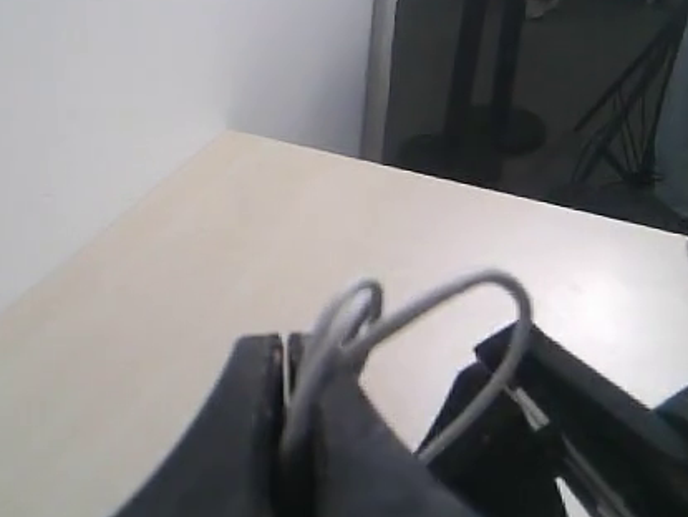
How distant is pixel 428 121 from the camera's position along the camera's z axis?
2746 mm

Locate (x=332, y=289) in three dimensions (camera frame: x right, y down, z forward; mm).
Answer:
(-11, 28, 758)

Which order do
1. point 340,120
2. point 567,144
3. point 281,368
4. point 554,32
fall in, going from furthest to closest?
point 554,32 → point 567,144 → point 340,120 → point 281,368

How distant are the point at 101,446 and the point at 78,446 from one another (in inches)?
0.64

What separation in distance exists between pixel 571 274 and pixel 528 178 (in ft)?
5.633

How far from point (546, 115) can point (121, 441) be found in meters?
2.469

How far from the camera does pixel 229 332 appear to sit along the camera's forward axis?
2.289ft

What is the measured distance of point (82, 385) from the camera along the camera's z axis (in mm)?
634

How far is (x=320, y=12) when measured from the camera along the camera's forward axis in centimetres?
117.3

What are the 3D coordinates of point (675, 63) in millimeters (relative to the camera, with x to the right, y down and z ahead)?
(882, -524, 2237)

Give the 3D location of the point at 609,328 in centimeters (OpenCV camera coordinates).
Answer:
(22.8, 5.9, 74.1)

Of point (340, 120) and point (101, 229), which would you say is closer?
point (101, 229)

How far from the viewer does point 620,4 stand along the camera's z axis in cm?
354.0

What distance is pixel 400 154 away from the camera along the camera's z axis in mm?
2542

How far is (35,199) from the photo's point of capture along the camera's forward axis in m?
0.688

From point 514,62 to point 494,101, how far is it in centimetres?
14.6

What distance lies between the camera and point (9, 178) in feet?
2.119

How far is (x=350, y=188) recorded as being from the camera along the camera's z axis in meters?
0.912

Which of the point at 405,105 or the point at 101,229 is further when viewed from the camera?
the point at 405,105

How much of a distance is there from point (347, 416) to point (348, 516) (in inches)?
0.75

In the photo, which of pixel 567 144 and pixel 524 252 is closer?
pixel 524 252

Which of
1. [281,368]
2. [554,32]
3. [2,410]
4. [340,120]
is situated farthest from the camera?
[554,32]

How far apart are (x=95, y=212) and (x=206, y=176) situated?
0.531ft
